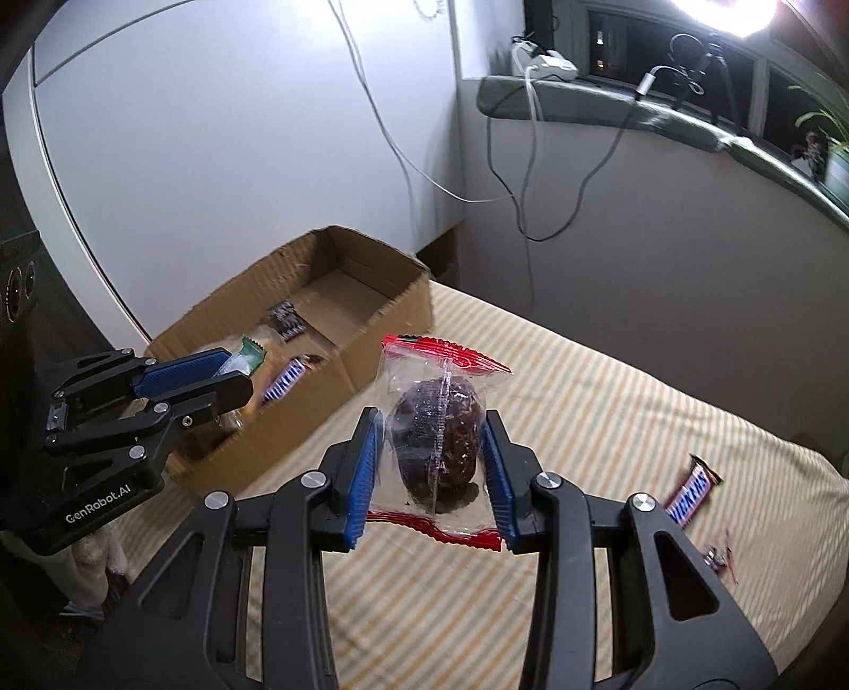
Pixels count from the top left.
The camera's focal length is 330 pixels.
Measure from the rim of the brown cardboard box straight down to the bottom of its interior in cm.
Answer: 6 cm
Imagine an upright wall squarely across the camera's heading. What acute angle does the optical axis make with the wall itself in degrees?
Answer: 41 degrees
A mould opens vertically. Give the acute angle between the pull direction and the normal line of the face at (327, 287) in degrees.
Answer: 4 degrees
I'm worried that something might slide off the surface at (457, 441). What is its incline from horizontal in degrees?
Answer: 36 degrees
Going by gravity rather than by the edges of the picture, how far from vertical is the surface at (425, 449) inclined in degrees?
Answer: 67 degrees
